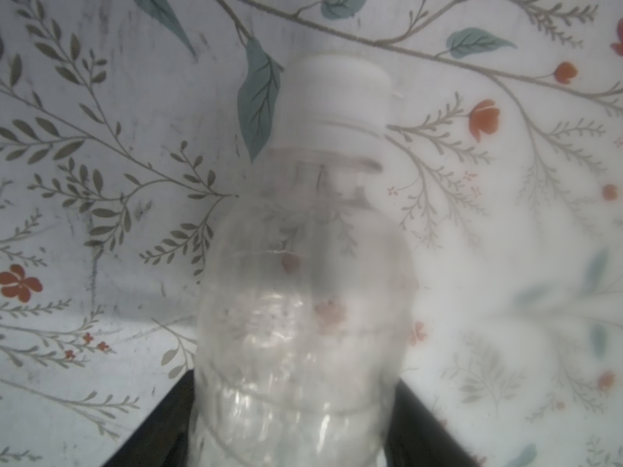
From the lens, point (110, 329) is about 0.102 meters away.
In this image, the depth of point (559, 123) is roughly 0.131 meters.
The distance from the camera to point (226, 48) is 0.094 meters.
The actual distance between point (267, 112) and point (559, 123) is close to 0.132 meters.
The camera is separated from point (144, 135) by 0.093 meters.
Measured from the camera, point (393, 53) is 0.108 meters away.
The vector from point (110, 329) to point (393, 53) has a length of 0.157 meters.
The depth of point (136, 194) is 0.095 meters.
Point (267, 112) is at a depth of 0.101 meters.
